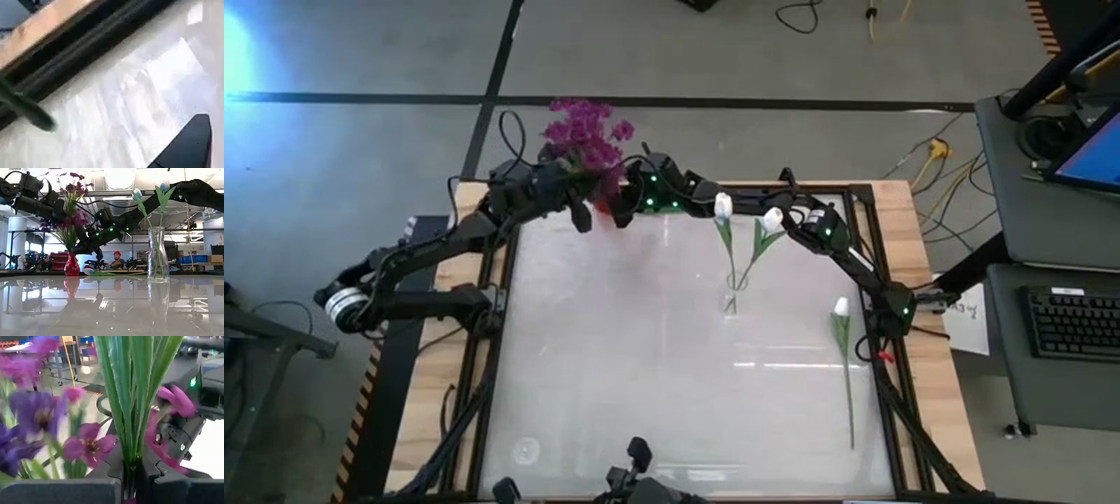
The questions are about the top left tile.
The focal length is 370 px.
Between point (138,40) and point (108,0), the lens is nearest to point (138,40).
The depth of point (2,34) is fifty-three centimetres.
The range from the camera to point (145,158) is twenty-five centimetres.
The z-distance from the camera to point (69,14) is forty-four centimetres.
The 3D distance between point (69,14) and point (138,40) comes to thirteen centimetres.
The camera sees point (92,18) at a depth of forty centimetres.
The range from the camera to point (64,43) is forty-one centimetres.
